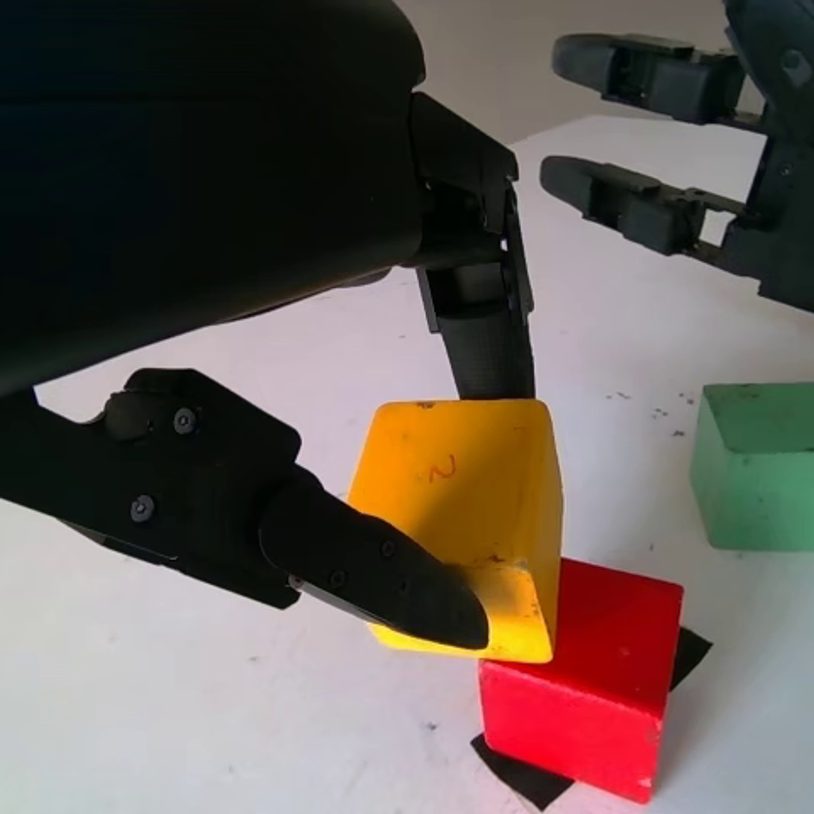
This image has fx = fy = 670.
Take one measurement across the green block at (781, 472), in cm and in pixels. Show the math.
True size ≈ 6.5 cm
Endpoints: (781, 384), (781, 550)
Size in pixels = 550 - 384 = 166 px
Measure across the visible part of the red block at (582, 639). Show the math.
True size ≈ 6.2 cm
Endpoints: (557, 772), (596, 567)
Size in pixels = sqrt((596 - 557)^2 + (772 - 567)^2) = 209 px
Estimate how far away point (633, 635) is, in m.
0.184
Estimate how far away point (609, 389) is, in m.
0.357
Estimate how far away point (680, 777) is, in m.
0.196
